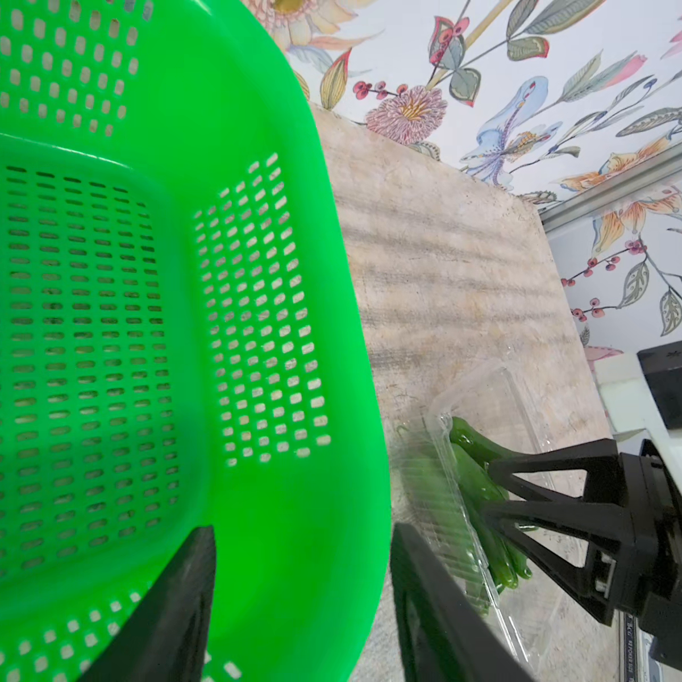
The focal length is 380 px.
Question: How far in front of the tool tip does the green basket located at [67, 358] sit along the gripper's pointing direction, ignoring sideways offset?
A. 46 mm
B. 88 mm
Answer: B

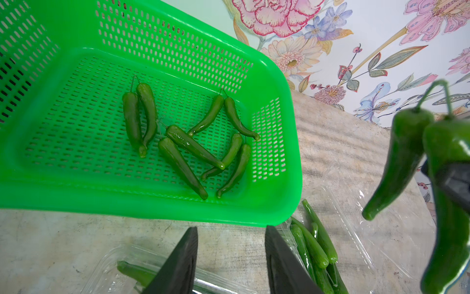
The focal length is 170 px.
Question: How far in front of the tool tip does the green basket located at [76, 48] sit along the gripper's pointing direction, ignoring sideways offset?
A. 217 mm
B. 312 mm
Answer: A

